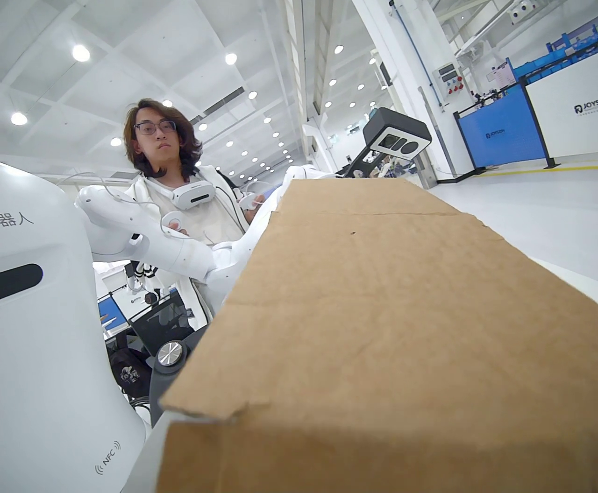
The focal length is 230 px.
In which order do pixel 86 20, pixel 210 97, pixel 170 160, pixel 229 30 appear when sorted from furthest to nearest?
pixel 210 97, pixel 229 30, pixel 86 20, pixel 170 160

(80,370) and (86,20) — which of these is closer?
(80,370)

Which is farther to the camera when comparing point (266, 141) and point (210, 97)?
point (266, 141)

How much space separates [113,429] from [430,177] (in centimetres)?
441.4

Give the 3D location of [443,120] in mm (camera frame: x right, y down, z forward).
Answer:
(2286, -1765, 2956)

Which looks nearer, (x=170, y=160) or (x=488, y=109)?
(x=170, y=160)

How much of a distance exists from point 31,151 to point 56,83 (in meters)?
1.344

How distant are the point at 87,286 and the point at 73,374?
0.103 m

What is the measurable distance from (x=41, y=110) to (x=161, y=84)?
5.353 ft

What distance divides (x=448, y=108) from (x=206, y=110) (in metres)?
4.056

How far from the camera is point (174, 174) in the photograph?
0.758m

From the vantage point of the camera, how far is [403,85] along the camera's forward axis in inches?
119.23

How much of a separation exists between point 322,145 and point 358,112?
3.854 feet

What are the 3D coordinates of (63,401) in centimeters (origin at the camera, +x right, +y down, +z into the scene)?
(-23.3, 16.8, 22.9)

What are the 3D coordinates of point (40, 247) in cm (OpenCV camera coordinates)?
(-25.2, 0.2, 22.8)

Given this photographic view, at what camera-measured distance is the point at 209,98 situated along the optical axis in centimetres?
409.4

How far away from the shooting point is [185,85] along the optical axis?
3.599 metres

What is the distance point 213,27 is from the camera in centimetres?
290.2

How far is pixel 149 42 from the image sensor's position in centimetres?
272.9

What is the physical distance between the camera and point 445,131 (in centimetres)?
300.1

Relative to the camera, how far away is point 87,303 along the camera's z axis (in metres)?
0.282

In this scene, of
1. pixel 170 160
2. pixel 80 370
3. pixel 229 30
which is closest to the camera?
pixel 80 370

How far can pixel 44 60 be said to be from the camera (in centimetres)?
229.0
